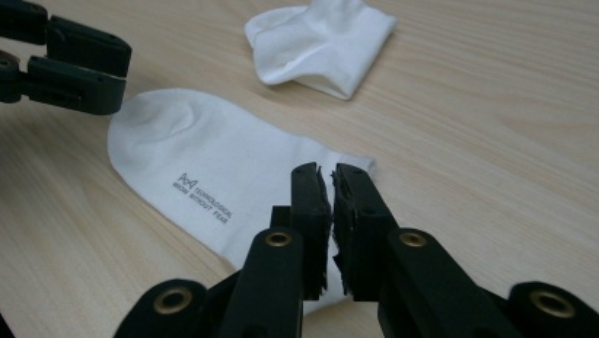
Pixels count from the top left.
From the camera's viewpoint, the farther of point column 216, row 102 and point column 299, row 159 is point column 216, row 102.
Point column 25, row 201 is at a depth of 0.192 m.
The depth of point column 163, row 16 is 0.286 m.
In this image, the depth of point column 417, row 34 is roughly 0.232 m.
Measured from the camera, the farther of point column 577, row 109 and point column 22, row 137 is point column 22, row 137.
